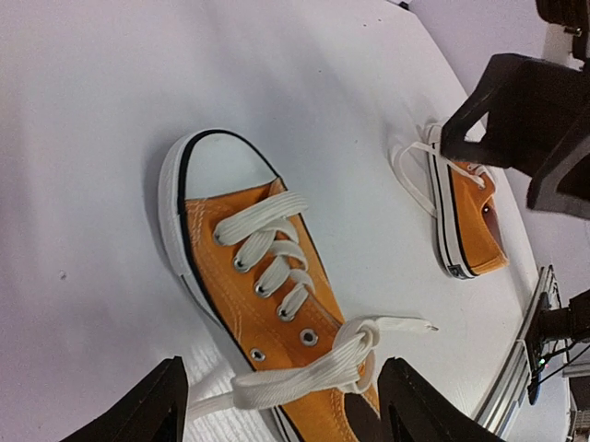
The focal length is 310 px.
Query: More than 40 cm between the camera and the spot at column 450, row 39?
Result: yes
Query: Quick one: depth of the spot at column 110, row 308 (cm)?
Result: The depth is 15.2 cm.
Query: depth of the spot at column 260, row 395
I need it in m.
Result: I'd estimate 0.124 m.
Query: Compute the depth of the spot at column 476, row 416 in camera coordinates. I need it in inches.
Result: It's about 11.6 in away.
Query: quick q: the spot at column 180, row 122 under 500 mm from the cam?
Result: yes
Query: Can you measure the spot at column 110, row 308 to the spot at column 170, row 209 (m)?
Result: Approximately 0.067 m.
